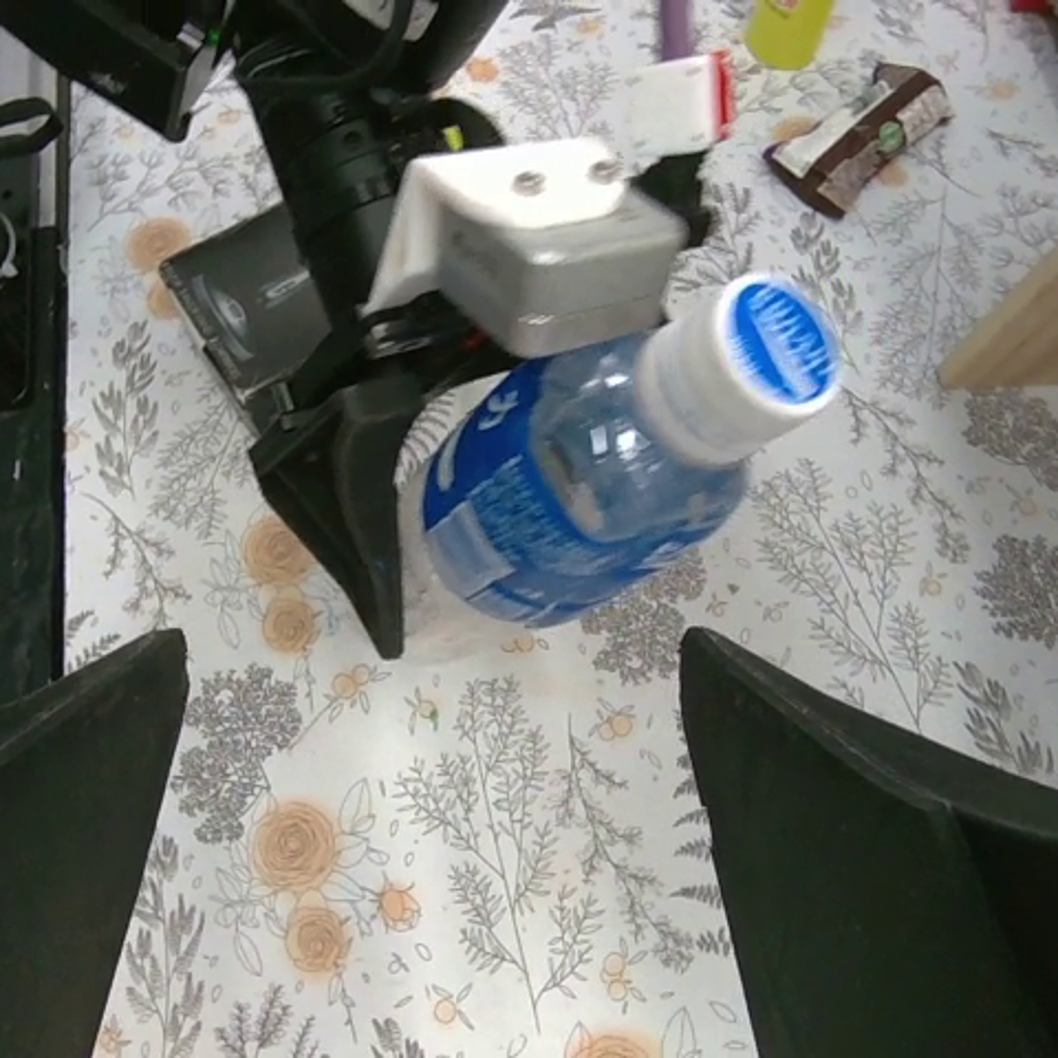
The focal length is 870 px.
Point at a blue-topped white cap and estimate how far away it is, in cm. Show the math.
Location: (743, 364)
Opposite edges: (647, 420), (824, 313)
Apparent span = sqrt((824 - 647)^2 + (420 - 313)^2) = 207 px
True span: about 3.8 cm
Distance from the camera = focal length * true span / apparent span = 870 * 3.8 / 207 = 16.0 cm
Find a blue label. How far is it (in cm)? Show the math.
Location: (779, 331)
Opposite edges: (736, 295), (828, 387)
Apparent span = sqrt((828 - 736)^2 + (387 - 295)^2) = 130 px
True span: about 2.4 cm
Distance from the camera = focal length * true span / apparent span = 870 * 2.4 / 130 = 16.1 cm
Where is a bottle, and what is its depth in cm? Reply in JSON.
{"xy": [598, 463], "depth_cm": 18.3}
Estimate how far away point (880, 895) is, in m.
0.081
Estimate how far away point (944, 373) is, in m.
0.473
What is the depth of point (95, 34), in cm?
24.0
